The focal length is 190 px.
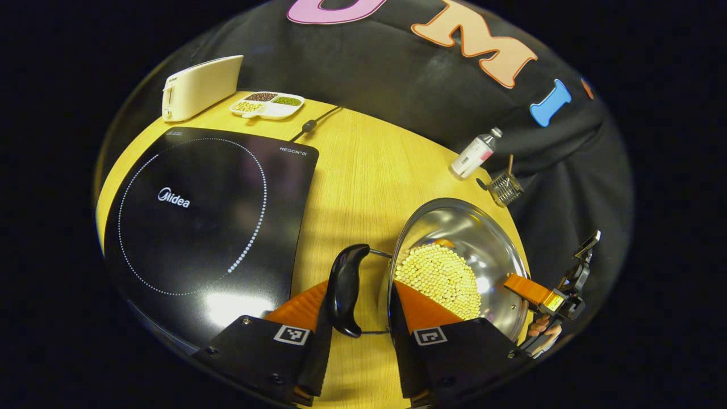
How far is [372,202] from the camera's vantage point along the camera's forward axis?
0.27 m

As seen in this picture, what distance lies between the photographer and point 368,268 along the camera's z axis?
7.83 inches

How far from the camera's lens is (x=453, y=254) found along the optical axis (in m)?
0.23

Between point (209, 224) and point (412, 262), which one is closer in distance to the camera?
point (209, 224)

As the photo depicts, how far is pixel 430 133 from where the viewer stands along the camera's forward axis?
0.51 m

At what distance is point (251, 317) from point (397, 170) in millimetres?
338

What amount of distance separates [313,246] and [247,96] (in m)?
0.45

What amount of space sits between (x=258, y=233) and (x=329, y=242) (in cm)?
8.9

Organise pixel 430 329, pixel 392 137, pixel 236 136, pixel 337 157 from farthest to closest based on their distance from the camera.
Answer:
pixel 392 137, pixel 337 157, pixel 236 136, pixel 430 329

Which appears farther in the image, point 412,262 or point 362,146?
point 362,146

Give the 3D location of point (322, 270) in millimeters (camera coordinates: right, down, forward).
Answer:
(-43, 76, 178)

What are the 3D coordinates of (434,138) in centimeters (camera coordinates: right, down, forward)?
(23.2, -25.4, 51.9)

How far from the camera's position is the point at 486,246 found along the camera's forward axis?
22.9cm

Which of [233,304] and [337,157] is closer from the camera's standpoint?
[233,304]

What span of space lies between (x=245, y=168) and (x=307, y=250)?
0.12 metres

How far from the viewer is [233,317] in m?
0.08

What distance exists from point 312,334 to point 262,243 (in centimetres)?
9.1

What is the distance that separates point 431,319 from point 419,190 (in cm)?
28.4

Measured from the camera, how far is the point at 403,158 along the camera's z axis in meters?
0.38

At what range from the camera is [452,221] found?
8.78 inches

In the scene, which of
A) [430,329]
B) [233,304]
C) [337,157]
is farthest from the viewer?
[337,157]

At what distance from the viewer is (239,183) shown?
0.15 m

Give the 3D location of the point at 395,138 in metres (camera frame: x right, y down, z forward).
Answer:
(0.082, -0.197, 0.426)
